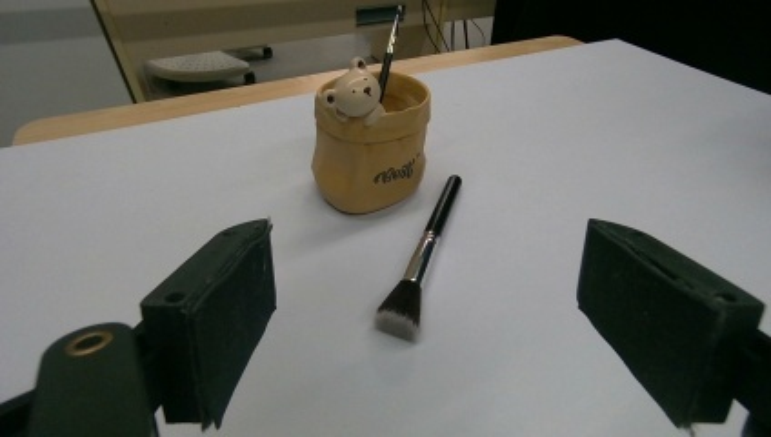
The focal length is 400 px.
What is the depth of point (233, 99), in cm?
46.0
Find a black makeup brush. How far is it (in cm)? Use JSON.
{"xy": [397, 319], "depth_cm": 20.7}
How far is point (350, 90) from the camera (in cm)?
22.0
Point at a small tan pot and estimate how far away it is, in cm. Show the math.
Location: (368, 166)
Edge pixels: (316, 139), (422, 144)
Span in the image = sqrt((422 - 316)**2 + (144 - 139)**2) = 106 px
Actual span ~ 7.2 cm
Depth = focal length * actual span / span in the image = 400 * 7.2 / 106 = 27.2 cm
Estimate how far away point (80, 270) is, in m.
0.239
